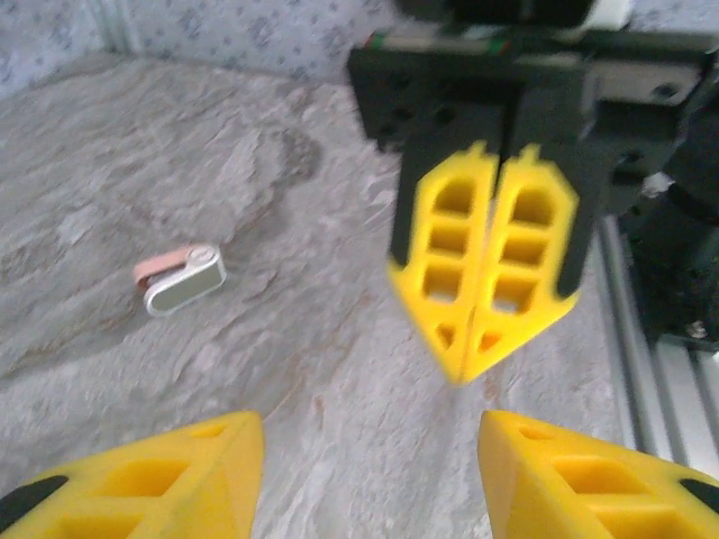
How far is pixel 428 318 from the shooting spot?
12.2 centimetres

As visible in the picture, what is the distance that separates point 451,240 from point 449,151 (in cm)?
2.5

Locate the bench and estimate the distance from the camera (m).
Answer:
(282, 372), 0.310 m

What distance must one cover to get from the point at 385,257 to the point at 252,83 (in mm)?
379

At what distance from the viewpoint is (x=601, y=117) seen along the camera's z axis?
5.32 inches

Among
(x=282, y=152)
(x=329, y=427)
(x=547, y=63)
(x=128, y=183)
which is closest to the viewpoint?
(x=547, y=63)

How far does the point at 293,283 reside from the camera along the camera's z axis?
1.202 ft

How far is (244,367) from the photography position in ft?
1.02

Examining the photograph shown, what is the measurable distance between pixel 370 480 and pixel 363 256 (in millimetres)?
189

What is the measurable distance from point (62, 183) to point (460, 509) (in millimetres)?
470

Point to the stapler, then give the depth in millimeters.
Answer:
(182, 282), 333 millimeters

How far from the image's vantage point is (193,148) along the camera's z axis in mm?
497

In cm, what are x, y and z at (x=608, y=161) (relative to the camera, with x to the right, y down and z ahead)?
(6.1, -2.7, 10.9)

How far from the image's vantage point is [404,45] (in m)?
0.13

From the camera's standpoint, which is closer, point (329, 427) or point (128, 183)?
point (329, 427)

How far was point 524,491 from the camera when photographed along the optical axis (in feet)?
0.22

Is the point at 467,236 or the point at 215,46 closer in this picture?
the point at 467,236

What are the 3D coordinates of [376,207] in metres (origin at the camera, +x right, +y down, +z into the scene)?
(0.012, -0.063, 0.439)

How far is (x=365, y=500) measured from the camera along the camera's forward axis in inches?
10.07
